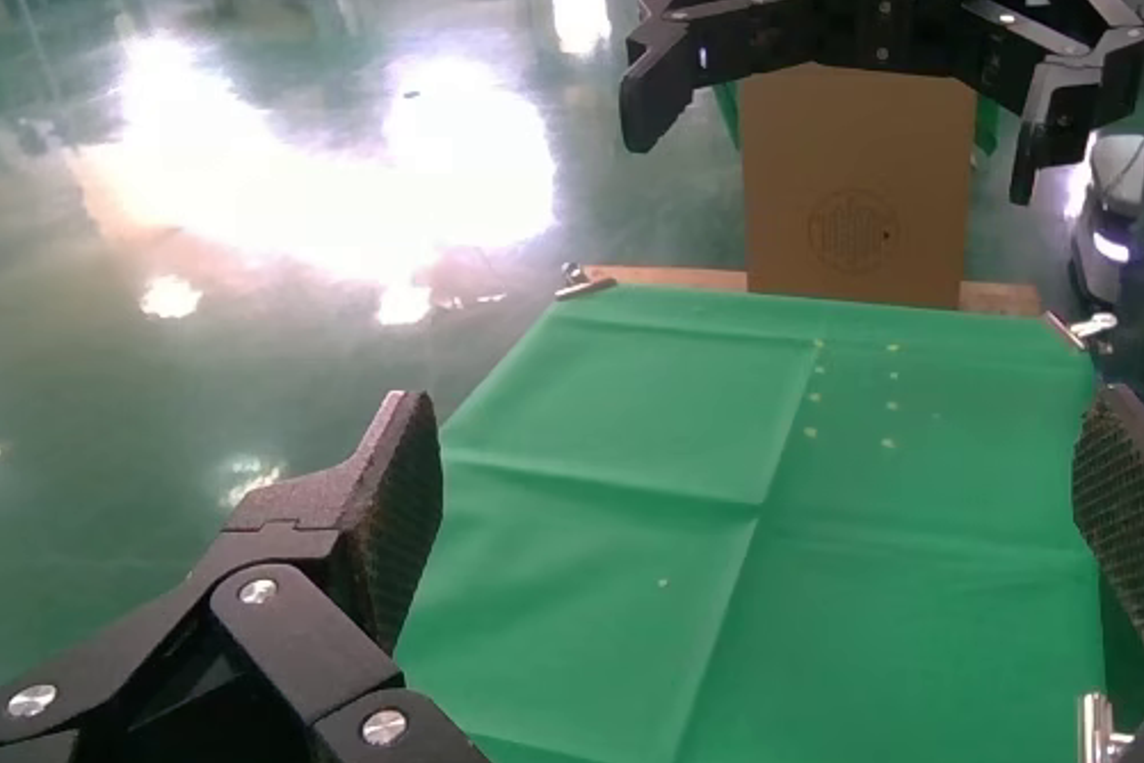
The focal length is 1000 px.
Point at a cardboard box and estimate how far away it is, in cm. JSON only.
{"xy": [855, 133], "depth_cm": 180.8}
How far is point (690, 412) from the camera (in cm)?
95.6
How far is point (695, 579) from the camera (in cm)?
77.4
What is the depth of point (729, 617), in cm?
74.0
